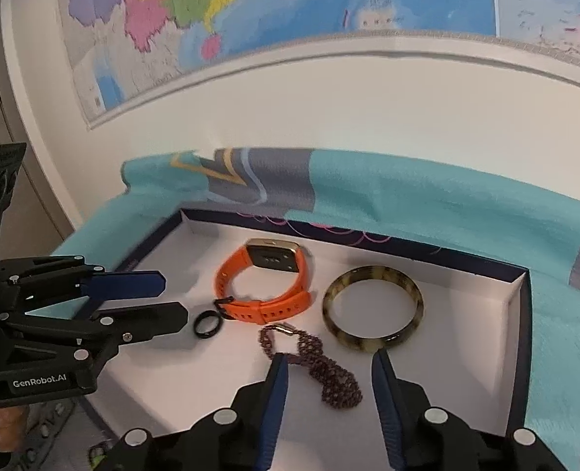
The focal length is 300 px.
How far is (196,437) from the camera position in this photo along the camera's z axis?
6.1 centimetres

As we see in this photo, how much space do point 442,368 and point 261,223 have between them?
0.548 ft

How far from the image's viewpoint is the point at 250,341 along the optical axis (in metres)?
0.177

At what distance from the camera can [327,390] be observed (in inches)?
5.47

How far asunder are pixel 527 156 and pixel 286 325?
0.221 metres

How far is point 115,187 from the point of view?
2.203ft

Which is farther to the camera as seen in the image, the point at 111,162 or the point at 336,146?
the point at 111,162

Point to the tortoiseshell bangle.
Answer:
(374, 308)

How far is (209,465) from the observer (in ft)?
0.171

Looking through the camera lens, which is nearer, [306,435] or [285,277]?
[306,435]

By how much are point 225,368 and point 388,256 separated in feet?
0.412

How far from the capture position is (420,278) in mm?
179

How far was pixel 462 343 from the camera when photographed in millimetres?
140

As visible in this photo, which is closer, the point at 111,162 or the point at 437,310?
the point at 437,310

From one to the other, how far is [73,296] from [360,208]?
0.804 feet

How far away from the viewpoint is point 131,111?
0.444m

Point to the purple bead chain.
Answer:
[322,365]

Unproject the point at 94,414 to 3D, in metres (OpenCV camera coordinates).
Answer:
(-0.146, 0.116, 0.151)

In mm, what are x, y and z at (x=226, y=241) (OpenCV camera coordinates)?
(-58, 4, 267)
